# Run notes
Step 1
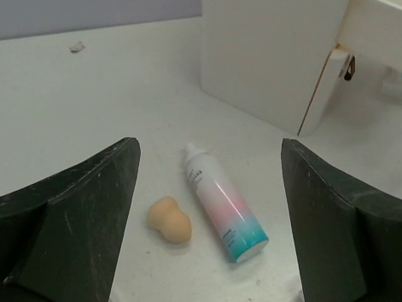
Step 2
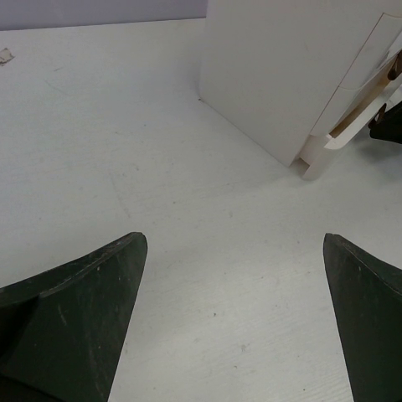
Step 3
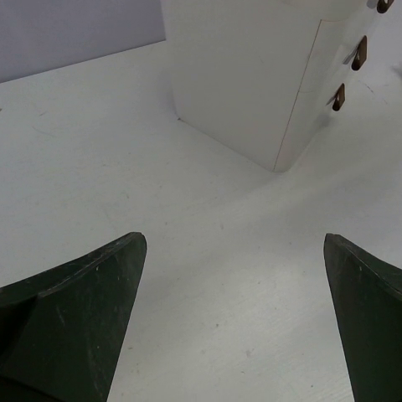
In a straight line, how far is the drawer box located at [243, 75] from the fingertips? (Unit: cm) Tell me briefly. roughly 24.3 centimeters
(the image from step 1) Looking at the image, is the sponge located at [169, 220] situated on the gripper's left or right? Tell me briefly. Left!
